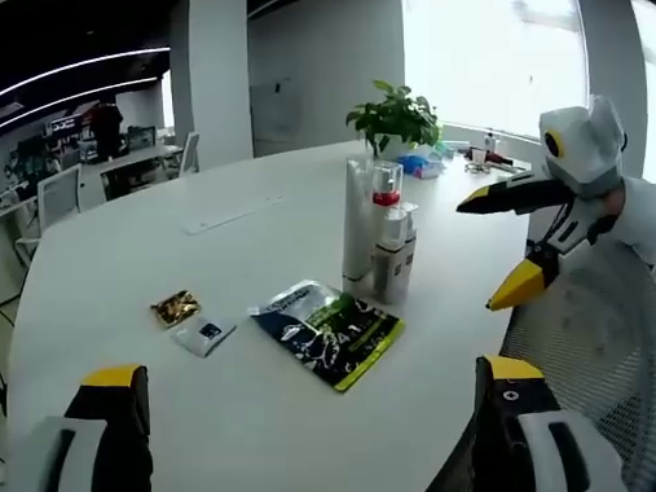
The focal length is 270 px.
**Question:** Is the distance from the camera to the small white sachet seen at (203,334) smaller than the distance from the camera to the white round table seen at (215,253)?
**Answer:** Yes

**Question:** How far is the small gold packet seen at (175,310) from me, looking through this camera, in m?
**Answer:** 0.330

**Question:** How much depth separates the shorter white bottle seen at (395,257) from the potted plant seen at (395,119), in m?
**Answer:** 0.663

**Question:** Compare the point at (300,130) with the point at (365,184): which one is closer to the camera?
**Answer:** point at (365,184)

**Question:** How much greater is the camera distance to the point at (219,282) than to the point at (377,449), in m?
**Answer:** 0.207

**Question:** Estimate the camera's range to the point at (388,71). Answer in m.
**Answer:** 2.244

**Question:** Compute the depth of the red collar seen at (386,190) in camera coordinates. Answer in m.
**Answer:** 0.339

